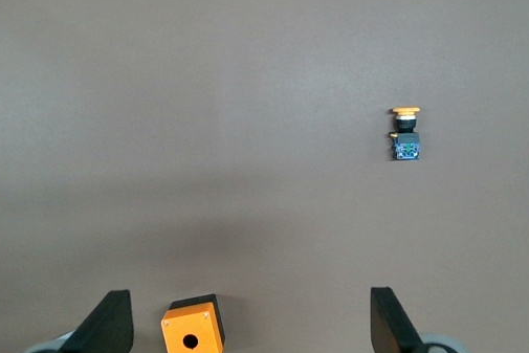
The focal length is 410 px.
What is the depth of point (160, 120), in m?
0.619
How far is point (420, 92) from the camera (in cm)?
61.5
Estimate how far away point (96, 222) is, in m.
0.629
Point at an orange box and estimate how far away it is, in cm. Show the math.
Position in the image: (193, 329)
Edges: (164, 338), (222, 327)
Apparent span = √((222 - 164)² + (338 - 327)²) = 59 px
Physical span ≈ 8.3 cm
Distance from the camera = focal length × physical span / apparent span = 410 × 8.3 / 59 = 57.7 cm
